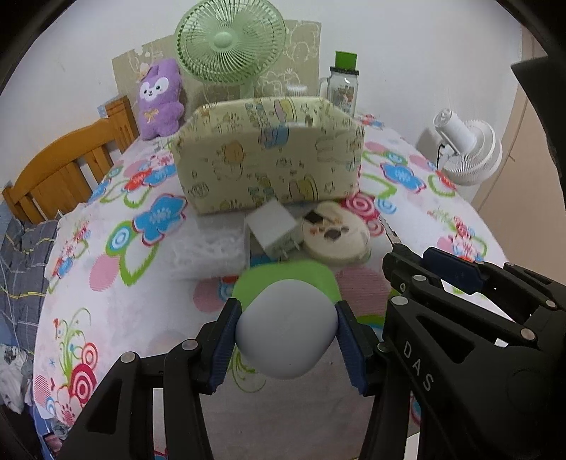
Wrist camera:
What distance separates the point at (374, 340) from the camera, in mm? Answer in JSON.
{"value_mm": 75}

Let me check the distance from the point at (257, 185) to the point at (400, 187). [mm] Answer in JSON.
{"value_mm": 220}

In this image, which is closer: the point at (250, 205) or the point at (386, 116)? Answer in JSON.
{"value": "point at (250, 205)"}

How far is the point at (400, 187) from where the picture was taken, in mm? Answer in JSON.
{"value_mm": 295}

Can you tell how far the point at (257, 185) is from the camera, in mm? Answer in JSON.
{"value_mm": 229}

What's the depth of the point at (413, 281) in this frame, in mm? Answer in JSON.
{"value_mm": 90}

